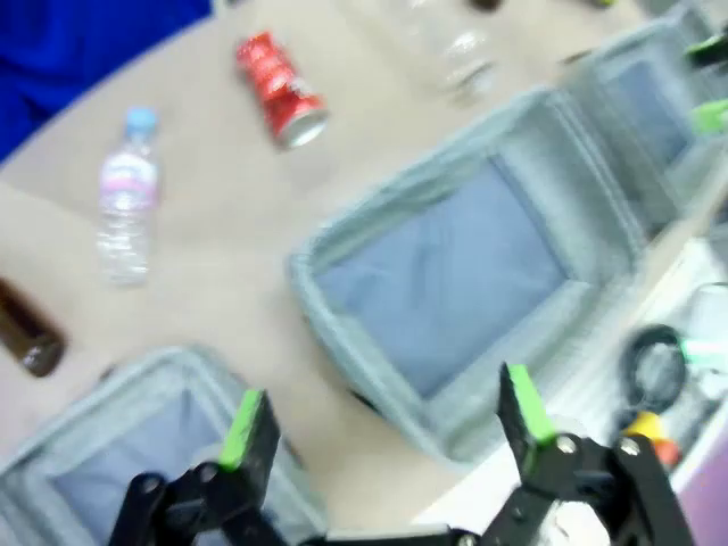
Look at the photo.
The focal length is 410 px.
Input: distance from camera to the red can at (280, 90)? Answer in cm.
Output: It's 36.4 centimeters away.
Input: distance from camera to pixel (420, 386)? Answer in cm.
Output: It's 37.6 centimeters away.
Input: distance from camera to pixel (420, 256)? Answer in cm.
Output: It's 39.3 centimeters away.
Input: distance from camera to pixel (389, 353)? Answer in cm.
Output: It's 37.6 centimeters away.
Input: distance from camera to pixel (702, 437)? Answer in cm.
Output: It's 54.6 centimeters away.
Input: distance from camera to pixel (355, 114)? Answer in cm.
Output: It's 40.9 centimeters away.
